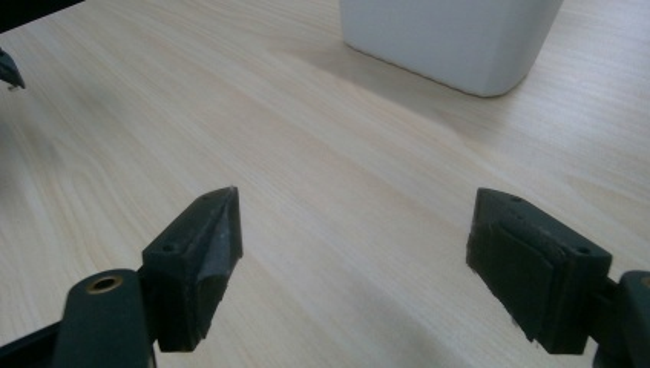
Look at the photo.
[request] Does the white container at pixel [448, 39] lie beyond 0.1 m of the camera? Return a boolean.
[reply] True
